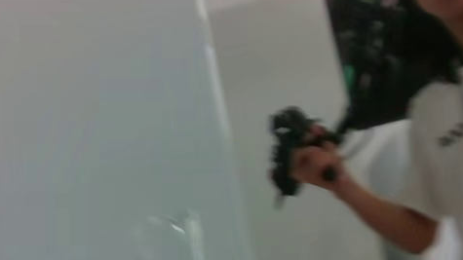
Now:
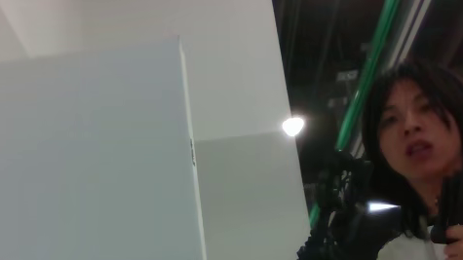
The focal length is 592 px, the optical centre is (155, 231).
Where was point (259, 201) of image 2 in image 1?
[282, 61]
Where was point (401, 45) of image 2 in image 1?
out of view
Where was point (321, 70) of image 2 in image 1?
out of view
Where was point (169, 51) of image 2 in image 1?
out of view
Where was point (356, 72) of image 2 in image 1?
out of view
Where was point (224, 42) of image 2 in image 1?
out of view
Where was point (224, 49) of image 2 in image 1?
out of view
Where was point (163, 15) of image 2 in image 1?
out of view
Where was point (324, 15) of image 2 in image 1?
out of view
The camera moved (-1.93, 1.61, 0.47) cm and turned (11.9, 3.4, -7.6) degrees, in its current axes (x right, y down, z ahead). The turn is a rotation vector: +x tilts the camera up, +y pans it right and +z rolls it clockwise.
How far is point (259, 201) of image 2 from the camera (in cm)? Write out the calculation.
Same point in image 1: (282, 61)
Lens distortion: small
Without the rotation = (282, 61) rotated by (-11.9, -3.4, 7.6) degrees = (254, 204)
Shift in x = 254 − 259 = -5 px, too small to triangulate
Depth ≈ 200.8 cm
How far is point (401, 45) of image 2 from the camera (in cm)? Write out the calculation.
Same point in image 1: out of view, so can't triangulate
Depth ≈ 310.8 cm
